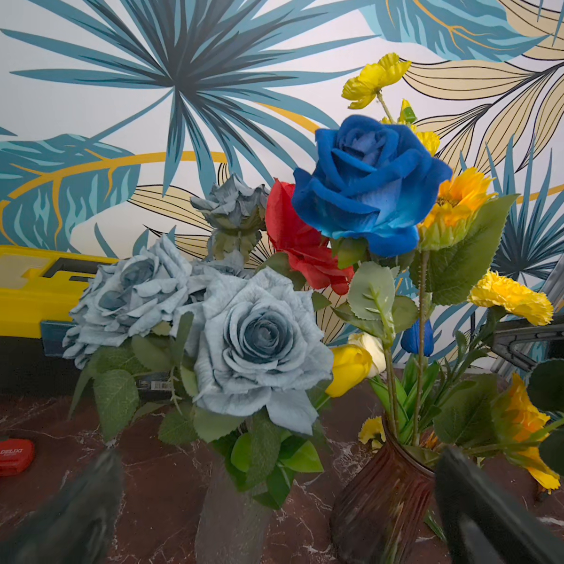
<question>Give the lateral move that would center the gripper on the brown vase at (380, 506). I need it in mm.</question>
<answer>right: 115</answer>
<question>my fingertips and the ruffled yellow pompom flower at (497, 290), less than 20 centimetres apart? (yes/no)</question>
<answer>No.</answer>
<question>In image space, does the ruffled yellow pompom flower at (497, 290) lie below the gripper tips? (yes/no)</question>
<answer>No.</answer>
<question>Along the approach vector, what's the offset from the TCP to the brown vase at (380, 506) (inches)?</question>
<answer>5.8</answer>
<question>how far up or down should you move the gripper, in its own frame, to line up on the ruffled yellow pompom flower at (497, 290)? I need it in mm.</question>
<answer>down: 48</answer>
